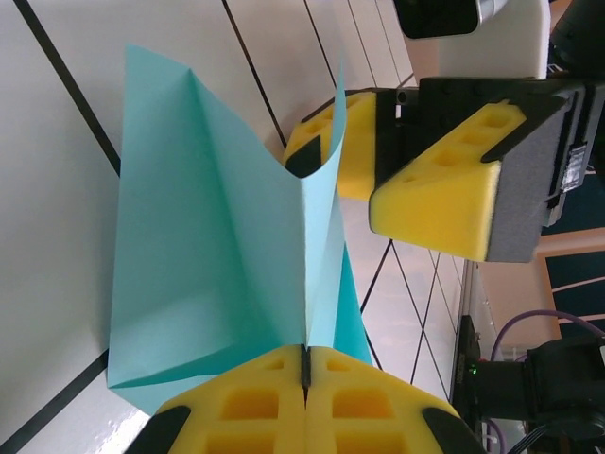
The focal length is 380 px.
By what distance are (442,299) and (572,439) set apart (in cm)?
17.8

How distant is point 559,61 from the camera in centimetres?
19.5

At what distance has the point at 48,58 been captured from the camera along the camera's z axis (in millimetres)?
107

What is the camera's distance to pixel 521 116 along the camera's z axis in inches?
4.94

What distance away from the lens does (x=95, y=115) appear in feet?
0.380

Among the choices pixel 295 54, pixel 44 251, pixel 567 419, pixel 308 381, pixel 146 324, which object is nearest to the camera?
pixel 308 381

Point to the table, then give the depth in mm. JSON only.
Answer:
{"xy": [408, 301], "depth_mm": 337}

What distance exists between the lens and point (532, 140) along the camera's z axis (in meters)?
0.118

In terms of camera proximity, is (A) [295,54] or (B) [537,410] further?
(B) [537,410]

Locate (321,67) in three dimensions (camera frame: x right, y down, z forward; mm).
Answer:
(15, -115, 264)

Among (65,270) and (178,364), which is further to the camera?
(178,364)

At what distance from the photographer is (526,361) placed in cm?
41.2

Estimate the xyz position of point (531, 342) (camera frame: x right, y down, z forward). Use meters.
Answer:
(0.461, 0.227, 0.739)

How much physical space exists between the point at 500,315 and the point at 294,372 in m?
0.793

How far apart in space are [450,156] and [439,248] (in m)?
0.031

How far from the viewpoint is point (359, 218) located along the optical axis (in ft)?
0.903

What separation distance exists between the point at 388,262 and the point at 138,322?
0.758ft

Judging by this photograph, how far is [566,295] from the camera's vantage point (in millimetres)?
668
